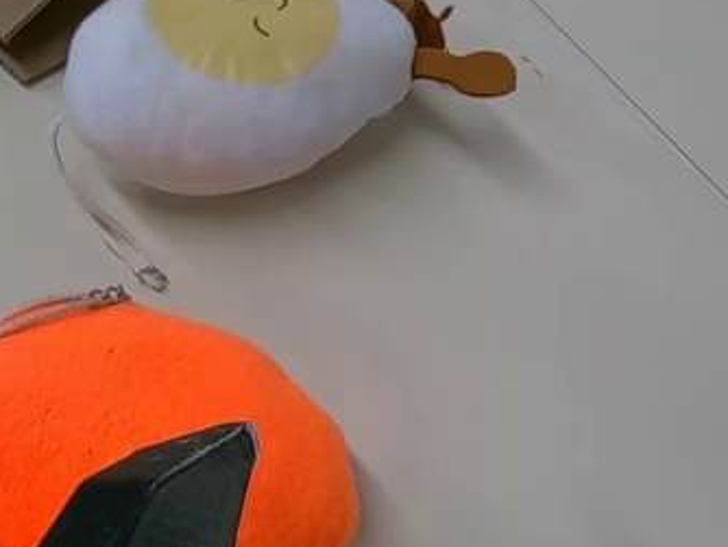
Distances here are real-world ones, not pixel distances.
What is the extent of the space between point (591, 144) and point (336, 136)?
0.338 feet

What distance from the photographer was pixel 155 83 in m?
0.221

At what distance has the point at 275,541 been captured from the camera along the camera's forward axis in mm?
165

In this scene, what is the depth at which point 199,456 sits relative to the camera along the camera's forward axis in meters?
0.086

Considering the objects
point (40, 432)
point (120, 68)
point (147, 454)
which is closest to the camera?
point (147, 454)

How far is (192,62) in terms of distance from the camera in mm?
222

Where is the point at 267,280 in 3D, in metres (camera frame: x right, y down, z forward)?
(-0.026, 0.002, 0.245)

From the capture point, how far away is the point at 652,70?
320 millimetres

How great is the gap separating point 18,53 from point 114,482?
23.2 cm

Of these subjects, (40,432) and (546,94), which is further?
(546,94)

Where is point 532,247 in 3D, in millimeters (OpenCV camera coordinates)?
(53, -8, 266)

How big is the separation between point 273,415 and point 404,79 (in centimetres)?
11.5

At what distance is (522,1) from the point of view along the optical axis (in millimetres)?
331

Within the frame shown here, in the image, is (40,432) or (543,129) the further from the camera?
(543,129)

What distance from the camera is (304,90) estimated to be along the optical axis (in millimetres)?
227

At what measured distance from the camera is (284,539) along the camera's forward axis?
0.543 feet

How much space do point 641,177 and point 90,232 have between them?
0.577ft
